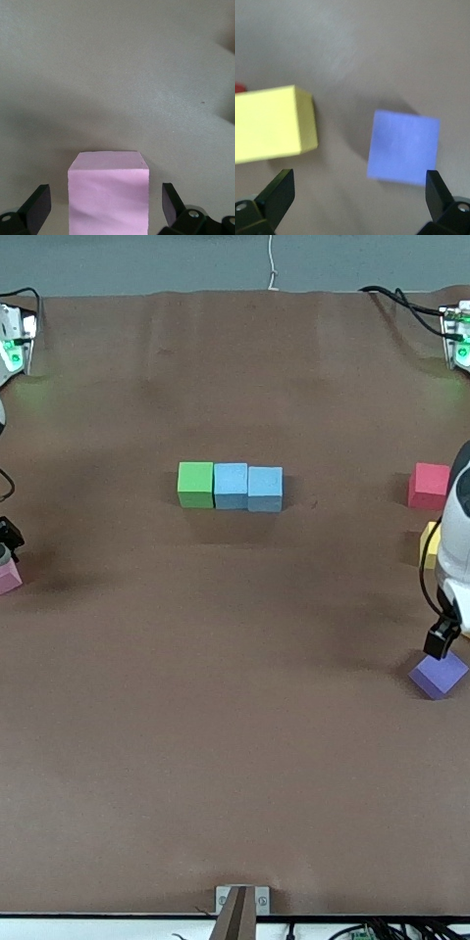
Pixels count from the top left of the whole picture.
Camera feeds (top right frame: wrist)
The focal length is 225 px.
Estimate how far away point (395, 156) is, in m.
0.201
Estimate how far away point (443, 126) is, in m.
0.262
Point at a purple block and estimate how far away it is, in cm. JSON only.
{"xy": [403, 145], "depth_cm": 20.1}
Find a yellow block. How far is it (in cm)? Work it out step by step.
Position in the image: (268, 123)
Edge pixels: (266, 89), (276, 158)
Size in pixels = sqrt((276 - 266)**2 + (158 - 89)**2) = 70 px
Real size ~ 6.3 cm
Distance = focal length * real size / size in pixels = 225 * 6.3 / 70 = 20.2 cm
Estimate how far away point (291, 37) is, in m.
0.271
